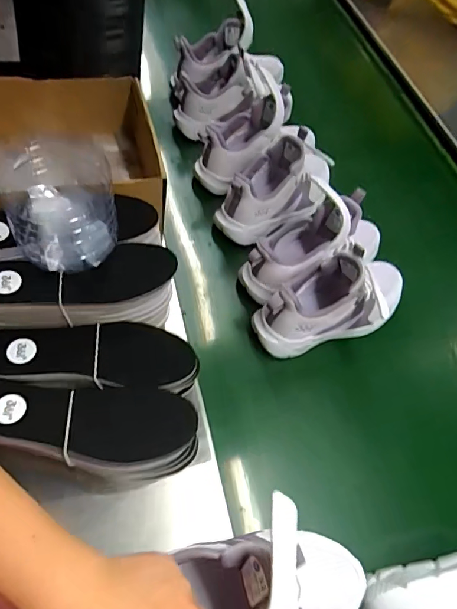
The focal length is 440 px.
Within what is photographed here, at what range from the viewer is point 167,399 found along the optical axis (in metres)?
0.428

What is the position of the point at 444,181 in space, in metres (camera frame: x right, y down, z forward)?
(0.385, -0.219, 0.803)

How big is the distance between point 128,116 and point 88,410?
43.7 cm

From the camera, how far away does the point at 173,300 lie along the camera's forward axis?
1.696 ft

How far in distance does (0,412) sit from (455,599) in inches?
16.87

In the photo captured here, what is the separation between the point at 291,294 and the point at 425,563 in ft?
0.983

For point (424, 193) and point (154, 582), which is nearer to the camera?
point (154, 582)

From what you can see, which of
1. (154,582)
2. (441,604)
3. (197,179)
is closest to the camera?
(154,582)

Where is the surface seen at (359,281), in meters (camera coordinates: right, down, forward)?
(0.149, -0.025, 0.505)

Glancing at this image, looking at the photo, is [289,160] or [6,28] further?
[6,28]

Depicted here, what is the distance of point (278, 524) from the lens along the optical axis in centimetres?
30.2

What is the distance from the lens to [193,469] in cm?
45.6

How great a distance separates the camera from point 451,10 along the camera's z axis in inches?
47.87

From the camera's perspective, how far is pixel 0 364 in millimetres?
426

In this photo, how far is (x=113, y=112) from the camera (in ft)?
2.113

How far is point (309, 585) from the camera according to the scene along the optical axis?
35.2 centimetres

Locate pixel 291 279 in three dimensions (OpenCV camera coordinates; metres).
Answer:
(0.079, -0.031, 0.553)

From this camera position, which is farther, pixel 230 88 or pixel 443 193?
pixel 443 193

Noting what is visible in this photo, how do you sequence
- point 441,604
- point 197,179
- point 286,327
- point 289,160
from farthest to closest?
point 197,179, point 289,160, point 286,327, point 441,604

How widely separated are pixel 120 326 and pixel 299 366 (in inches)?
9.07

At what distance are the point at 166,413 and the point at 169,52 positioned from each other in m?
0.891

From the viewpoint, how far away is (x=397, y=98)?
0.927m

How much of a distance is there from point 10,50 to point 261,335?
0.726m
